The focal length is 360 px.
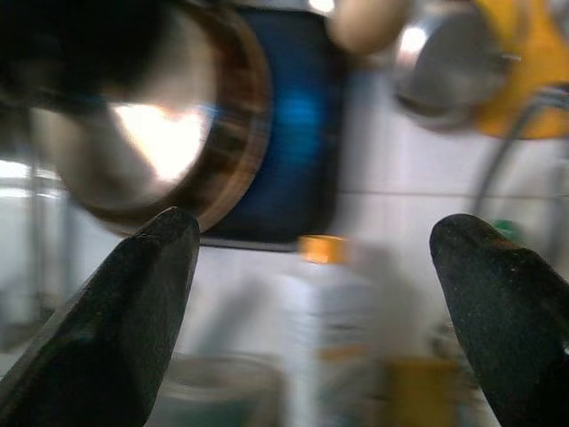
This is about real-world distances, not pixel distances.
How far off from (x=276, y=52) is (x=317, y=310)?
260mm

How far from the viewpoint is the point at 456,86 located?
35.1 cm

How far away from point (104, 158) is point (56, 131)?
7.2cm

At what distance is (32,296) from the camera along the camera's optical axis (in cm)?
40.2

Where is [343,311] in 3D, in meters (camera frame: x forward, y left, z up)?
(0.320, -0.052, -0.092)

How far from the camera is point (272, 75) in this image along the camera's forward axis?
0.367m

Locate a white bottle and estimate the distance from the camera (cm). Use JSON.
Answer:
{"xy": [334, 302], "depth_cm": 31.7}

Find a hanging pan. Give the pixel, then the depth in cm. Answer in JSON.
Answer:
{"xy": [150, 124], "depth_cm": 34.5}

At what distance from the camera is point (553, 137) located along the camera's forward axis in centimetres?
39.5

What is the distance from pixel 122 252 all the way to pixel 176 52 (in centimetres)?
31.9

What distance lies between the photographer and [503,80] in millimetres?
365

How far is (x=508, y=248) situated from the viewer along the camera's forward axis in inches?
2.95

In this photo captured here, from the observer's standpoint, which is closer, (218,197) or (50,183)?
(218,197)

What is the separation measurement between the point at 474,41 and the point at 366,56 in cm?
10.2

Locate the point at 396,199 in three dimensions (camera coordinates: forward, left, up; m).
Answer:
(0.412, -0.128, 0.010)

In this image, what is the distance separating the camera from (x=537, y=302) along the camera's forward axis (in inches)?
2.41

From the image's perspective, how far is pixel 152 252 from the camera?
7.2 cm
